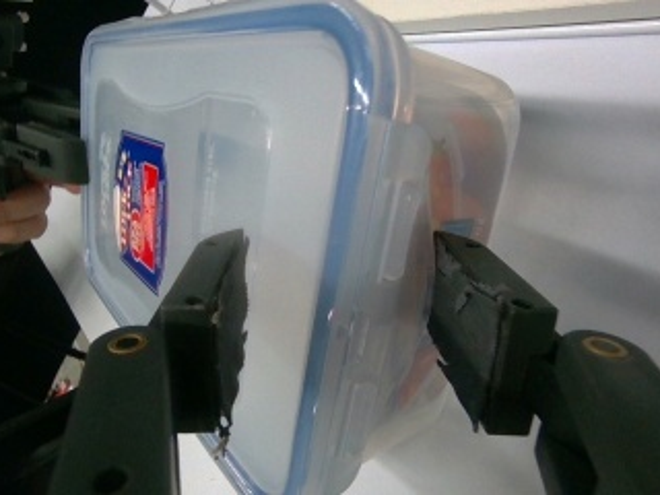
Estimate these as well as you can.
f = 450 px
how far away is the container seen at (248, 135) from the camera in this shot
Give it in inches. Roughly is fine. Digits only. 4
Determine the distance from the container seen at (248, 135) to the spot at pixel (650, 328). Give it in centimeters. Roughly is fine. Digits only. 12
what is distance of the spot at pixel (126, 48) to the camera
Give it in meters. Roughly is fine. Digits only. 0.18
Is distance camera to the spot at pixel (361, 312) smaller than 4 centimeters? No.
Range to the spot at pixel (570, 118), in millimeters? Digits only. 161
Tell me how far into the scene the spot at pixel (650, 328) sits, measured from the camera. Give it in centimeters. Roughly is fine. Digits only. 13
